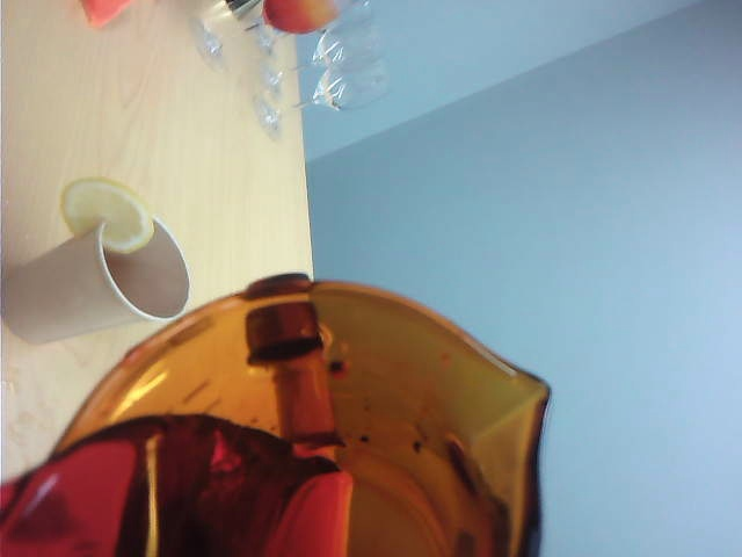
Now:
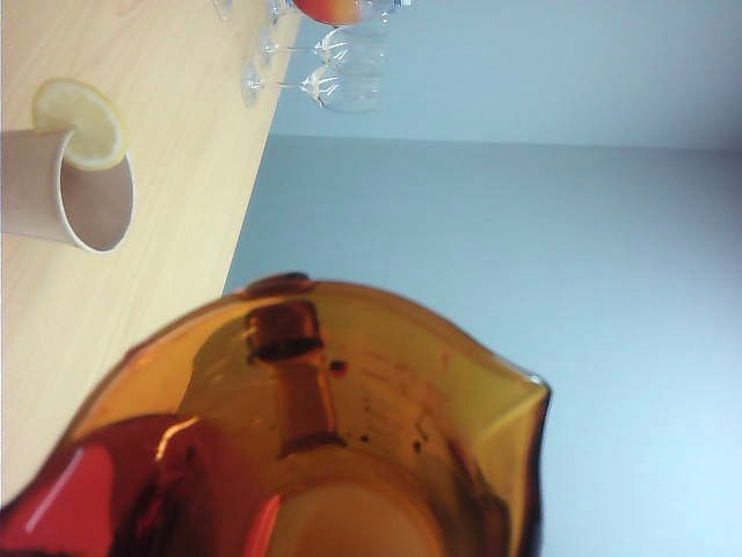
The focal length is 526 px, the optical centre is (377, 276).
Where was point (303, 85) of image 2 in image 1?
[314, 98]
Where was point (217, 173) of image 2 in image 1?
[268, 212]
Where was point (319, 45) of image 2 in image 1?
[316, 55]
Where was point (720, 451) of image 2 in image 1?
out of view
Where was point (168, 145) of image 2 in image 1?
[213, 204]
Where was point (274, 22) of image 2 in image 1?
[269, 53]
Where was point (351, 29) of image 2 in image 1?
[338, 26]
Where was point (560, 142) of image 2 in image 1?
[600, 39]
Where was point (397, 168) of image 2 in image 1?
[444, 138]
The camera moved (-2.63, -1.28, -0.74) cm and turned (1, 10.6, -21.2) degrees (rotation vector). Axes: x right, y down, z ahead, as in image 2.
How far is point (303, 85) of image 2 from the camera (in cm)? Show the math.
In image 1: (314, 98)
Lens distortion: small
With the camera's turn undone = (314, 98) rotated by (-1, -10.6, 21.2) degrees = (285, 74)
Shift in x = 285 - 303 = -18 px
Pixels from centre = 285 - 377 = -92 px
Depth = (focal length × move right - pixels from centre × move ahead) / shift = (526 × (-2.63) - (-92) × (-0.74)) / (-18) = (-1383.38 - 68.08) / (-18) = -1451.46 / (-18) = 80.6 cm
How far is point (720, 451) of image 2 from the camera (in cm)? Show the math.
In image 1: out of view, so can't triangulate
Estimated depth ≈ 161.2 cm
